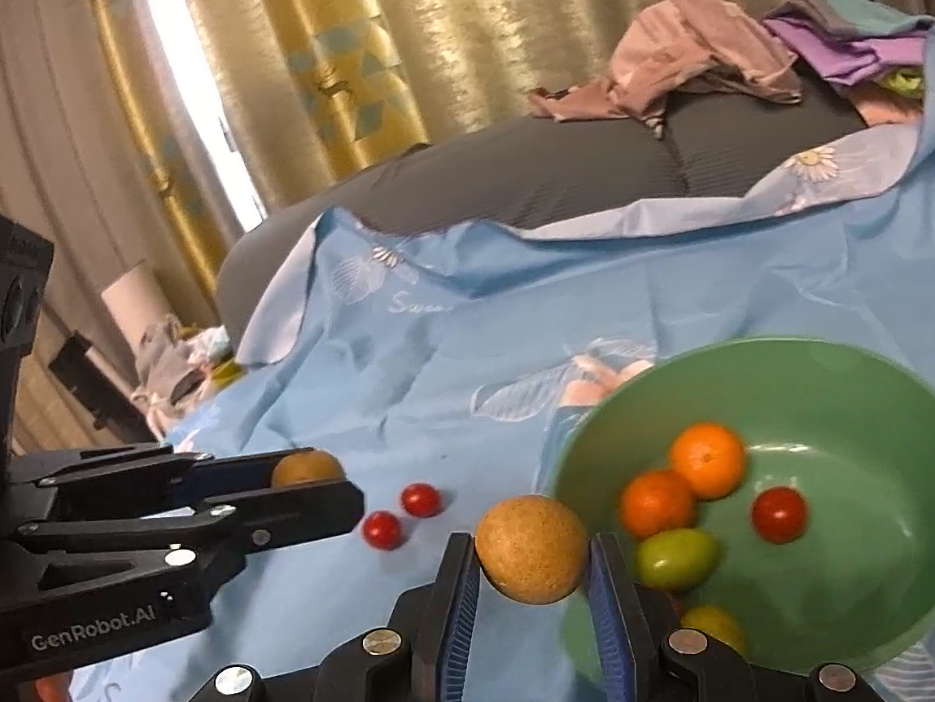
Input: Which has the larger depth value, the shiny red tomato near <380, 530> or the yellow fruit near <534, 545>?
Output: shiny red tomato
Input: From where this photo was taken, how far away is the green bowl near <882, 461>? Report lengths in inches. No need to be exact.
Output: 9
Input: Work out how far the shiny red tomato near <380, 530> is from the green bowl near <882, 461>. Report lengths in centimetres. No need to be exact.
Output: 32
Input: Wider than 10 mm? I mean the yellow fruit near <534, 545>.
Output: Yes
